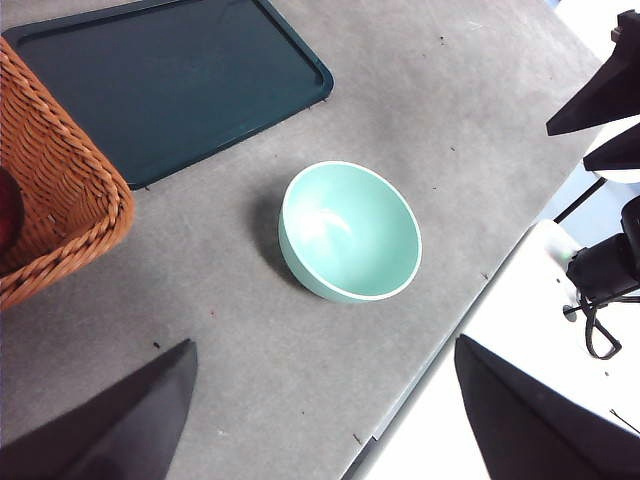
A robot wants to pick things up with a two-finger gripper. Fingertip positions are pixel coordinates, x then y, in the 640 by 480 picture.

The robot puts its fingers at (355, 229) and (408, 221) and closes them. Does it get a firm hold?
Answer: Yes

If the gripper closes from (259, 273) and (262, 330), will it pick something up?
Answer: No

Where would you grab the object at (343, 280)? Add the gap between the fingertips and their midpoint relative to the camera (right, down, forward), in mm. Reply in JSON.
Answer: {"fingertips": [[330, 276], [336, 330]], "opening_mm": 43, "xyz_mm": [4, 48, 348]}

